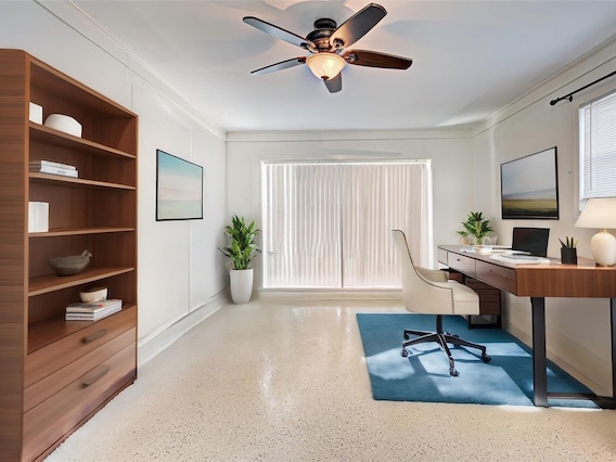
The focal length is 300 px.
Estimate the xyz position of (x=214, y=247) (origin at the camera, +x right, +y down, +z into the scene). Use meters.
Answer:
(-1.33, 0.24, 4.30)

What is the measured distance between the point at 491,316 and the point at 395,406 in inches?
86.6

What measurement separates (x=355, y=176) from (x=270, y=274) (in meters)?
2.06

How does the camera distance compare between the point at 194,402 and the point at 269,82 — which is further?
the point at 269,82

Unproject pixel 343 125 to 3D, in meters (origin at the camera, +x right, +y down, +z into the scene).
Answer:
(0.51, -1.51, 4.22)

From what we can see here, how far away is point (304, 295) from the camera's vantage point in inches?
186

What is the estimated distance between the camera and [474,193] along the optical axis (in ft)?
14.2

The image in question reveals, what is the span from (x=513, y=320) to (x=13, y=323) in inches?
164

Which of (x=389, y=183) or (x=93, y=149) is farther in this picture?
(x=389, y=183)

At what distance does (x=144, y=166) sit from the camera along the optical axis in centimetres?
275

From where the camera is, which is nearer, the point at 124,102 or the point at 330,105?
the point at 124,102

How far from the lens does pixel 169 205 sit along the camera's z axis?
3.13m

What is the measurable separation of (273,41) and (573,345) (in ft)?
11.1

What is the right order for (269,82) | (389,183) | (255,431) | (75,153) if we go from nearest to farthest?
(255,431) < (75,153) < (269,82) < (389,183)

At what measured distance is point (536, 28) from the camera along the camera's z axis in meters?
1.97

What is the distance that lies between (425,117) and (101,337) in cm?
407

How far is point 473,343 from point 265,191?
11.4ft

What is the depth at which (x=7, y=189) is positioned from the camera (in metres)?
1.48

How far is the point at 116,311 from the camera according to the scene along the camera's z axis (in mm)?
2135

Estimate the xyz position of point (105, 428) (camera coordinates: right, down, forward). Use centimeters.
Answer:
(-120, 118, 183)

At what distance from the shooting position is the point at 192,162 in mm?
3663

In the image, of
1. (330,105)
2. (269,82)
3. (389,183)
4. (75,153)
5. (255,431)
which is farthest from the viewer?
(389,183)

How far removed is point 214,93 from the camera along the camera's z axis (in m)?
3.20
